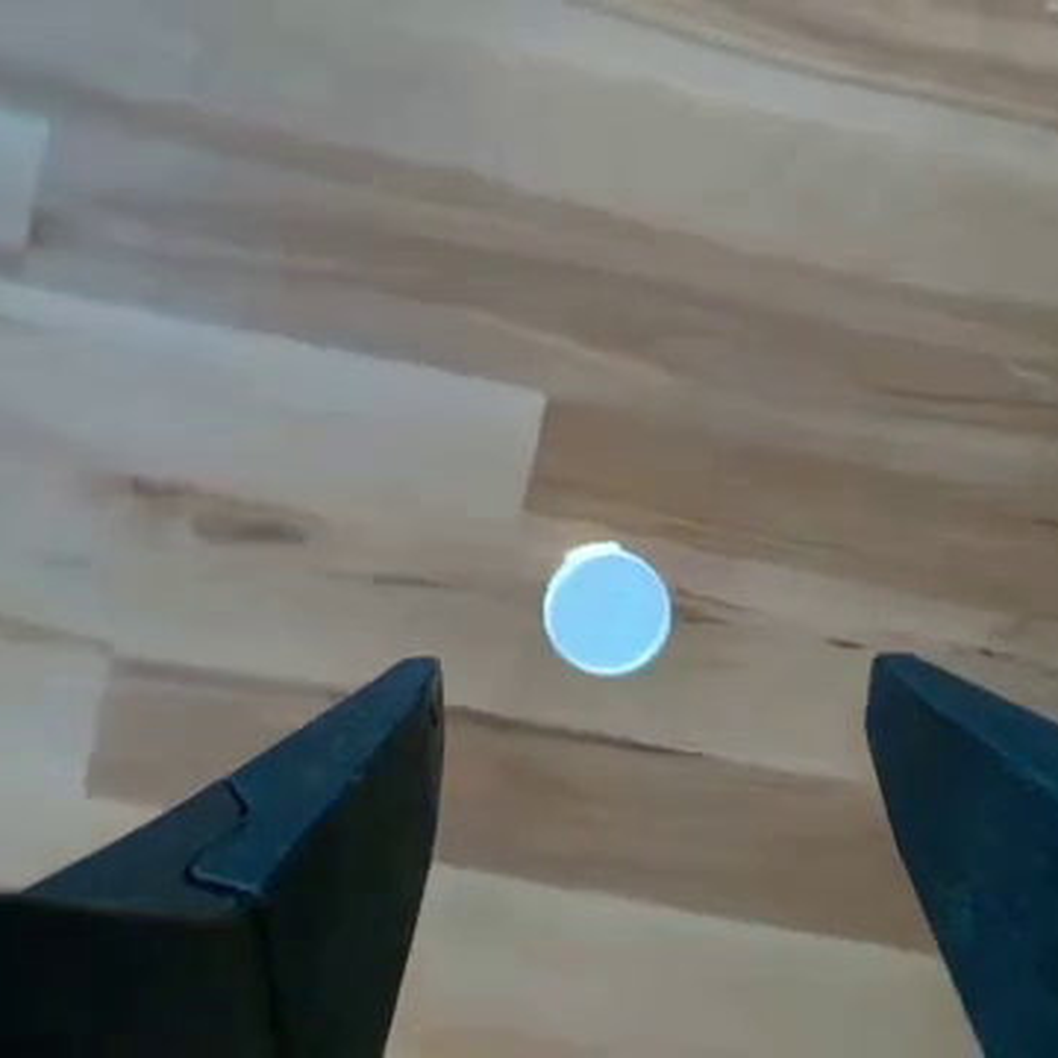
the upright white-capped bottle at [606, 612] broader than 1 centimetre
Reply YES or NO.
YES
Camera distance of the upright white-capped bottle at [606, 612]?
20.1 centimetres
